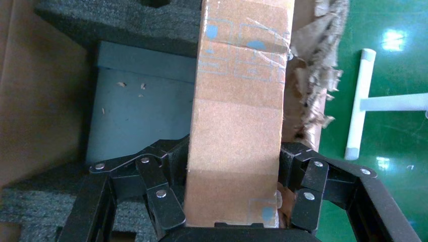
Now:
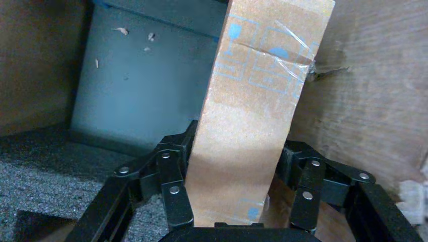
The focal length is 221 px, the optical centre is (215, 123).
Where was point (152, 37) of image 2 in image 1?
[143, 86]
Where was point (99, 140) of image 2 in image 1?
hidden
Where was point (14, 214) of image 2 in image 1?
[55, 230]
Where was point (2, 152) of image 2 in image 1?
[42, 185]
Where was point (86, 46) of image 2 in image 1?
[94, 98]
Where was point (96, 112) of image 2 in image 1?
[105, 148]
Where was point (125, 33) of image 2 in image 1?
[123, 86]
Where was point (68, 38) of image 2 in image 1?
[80, 95]
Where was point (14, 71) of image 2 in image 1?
[45, 125]
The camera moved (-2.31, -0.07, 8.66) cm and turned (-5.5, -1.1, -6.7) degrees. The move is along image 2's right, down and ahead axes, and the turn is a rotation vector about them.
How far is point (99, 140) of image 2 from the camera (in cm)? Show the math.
In image 1: hidden, so can't triangulate
Depth by eye: about 30.7 cm
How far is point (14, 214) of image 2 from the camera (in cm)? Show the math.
In image 1: (55, 230)
Lens distortion: small
Corrected for the turn = (55, 230) rotated by (5.5, 1.1, 6.7) degrees = (57, 186)
Shift in x = 57 - 14 = 43 px
Pixels from centre = 57 - 215 = -158 px
Depth = (focal length * move right - pixels from centre * move ahead) / shift = (221 * (-2.31) - (-158) * 8.66) / 43 = (-510.51 - (-1368.28)) / 43 = 857.77 / 43 = 19.9 cm
